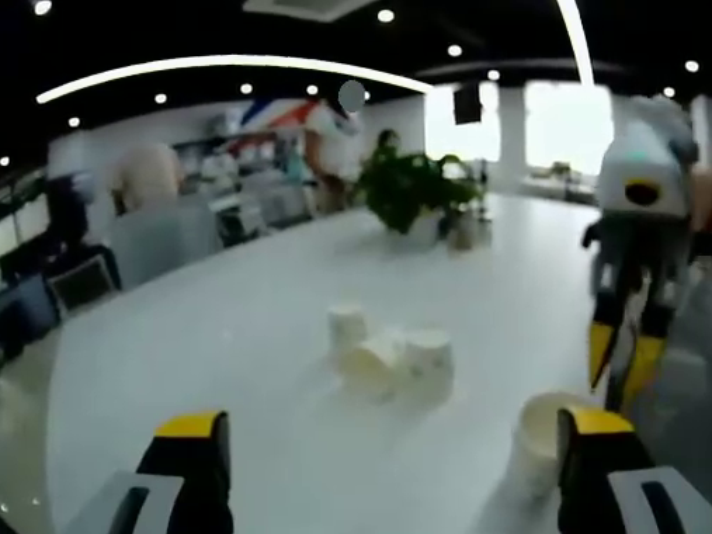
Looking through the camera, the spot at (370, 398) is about 35.4 cm away.
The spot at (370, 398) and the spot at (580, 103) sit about 561.5 cm from each other.
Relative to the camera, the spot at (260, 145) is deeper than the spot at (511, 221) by 357.2 cm.
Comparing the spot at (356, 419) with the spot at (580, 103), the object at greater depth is the spot at (580, 103).
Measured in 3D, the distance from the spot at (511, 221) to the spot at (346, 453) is 117.6 cm.
